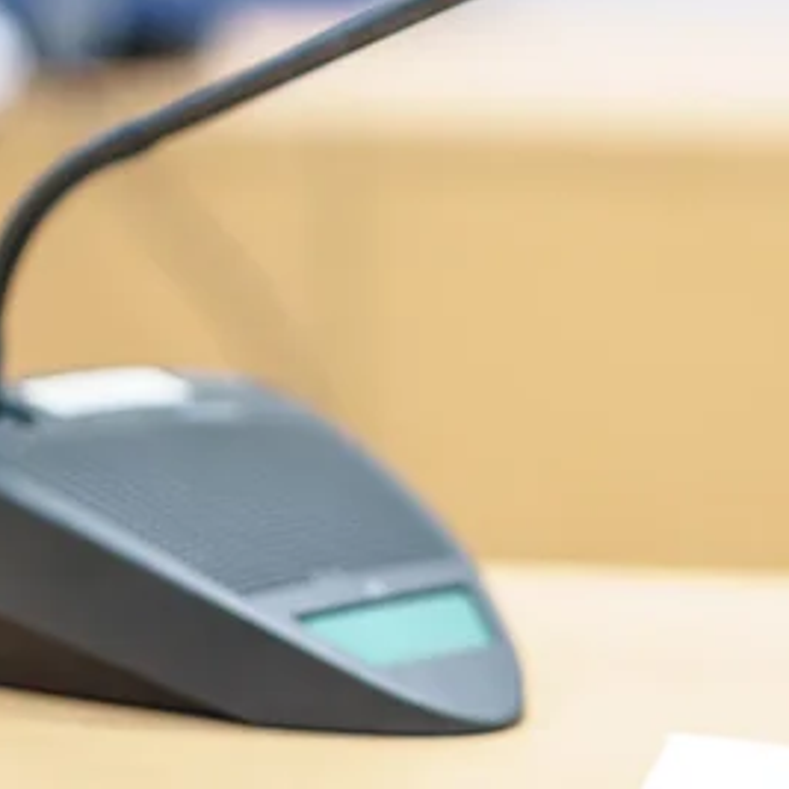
At what distance from the camera does the green lcd display appear (meters)?

0.928 m

Let me check the distance from the speaker grille on base seen at [234, 494] to the green lcd display seen at [406, 627]. I need it in meters.

0.059 m

depth from camera for the black microphone body seen at [240, 465]
I need it in meters.

0.966 m

How much distance separates the camera from the speaker grille on base (meters)?

0.951 m

How far is the spot at pixel [31, 601] from me, looking through this camera (meters)?

0.924 m

How far away from the viewer does the spot at pixel [252, 444] sit (meters)?

0.980 m

